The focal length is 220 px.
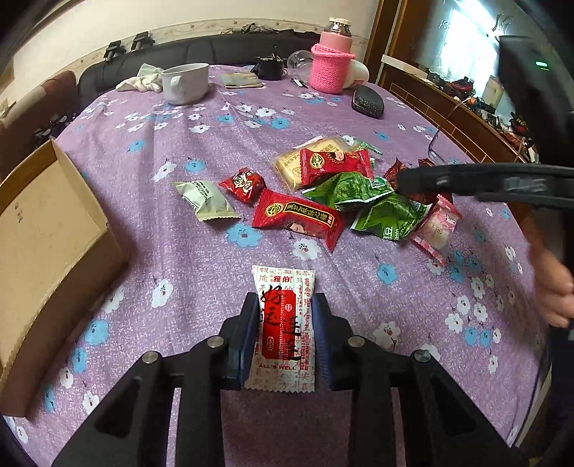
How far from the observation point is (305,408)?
0.311 feet

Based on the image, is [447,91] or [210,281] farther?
[447,91]

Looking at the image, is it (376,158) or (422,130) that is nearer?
(376,158)

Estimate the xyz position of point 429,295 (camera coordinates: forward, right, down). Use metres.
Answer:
(0.146, 0.116, 0.044)

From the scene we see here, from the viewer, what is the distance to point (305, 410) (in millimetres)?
94

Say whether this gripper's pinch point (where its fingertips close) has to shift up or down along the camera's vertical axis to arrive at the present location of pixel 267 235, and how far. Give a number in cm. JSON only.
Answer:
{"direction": "up", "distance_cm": 3.9}

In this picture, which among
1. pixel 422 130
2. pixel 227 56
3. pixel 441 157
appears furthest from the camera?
pixel 227 56

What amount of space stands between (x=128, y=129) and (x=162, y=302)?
0.281 meters

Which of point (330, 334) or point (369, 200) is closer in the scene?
point (330, 334)

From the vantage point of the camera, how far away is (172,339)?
10.6 centimetres

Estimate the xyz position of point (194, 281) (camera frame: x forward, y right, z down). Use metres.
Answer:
(0.130, -0.058, 0.025)

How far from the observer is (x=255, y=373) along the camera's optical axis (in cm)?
9.7

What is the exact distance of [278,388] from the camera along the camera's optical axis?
0.095 metres

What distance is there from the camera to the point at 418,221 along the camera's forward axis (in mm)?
158

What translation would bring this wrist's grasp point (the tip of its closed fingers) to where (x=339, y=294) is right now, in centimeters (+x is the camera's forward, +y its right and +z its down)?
(0.9, 3.6, 0.0)

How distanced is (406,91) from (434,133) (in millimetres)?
920

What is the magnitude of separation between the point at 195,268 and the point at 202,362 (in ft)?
0.269

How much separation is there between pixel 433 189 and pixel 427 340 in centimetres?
10.6

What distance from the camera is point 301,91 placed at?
385mm

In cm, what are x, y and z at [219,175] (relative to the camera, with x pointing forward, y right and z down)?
(19.1, -6.2, -6.0)

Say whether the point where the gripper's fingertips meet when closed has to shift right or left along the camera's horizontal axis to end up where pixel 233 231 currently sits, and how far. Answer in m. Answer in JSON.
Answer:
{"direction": "left", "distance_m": 0.038}

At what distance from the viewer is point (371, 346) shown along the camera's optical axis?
7.1 centimetres

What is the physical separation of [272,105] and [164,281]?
0.300 metres

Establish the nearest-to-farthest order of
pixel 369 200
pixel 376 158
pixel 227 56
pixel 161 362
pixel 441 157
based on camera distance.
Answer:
pixel 161 362, pixel 369 200, pixel 376 158, pixel 441 157, pixel 227 56

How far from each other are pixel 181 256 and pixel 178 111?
0.272m

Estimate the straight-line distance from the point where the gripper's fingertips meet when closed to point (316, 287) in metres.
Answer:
0.023

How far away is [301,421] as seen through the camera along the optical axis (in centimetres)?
9.0
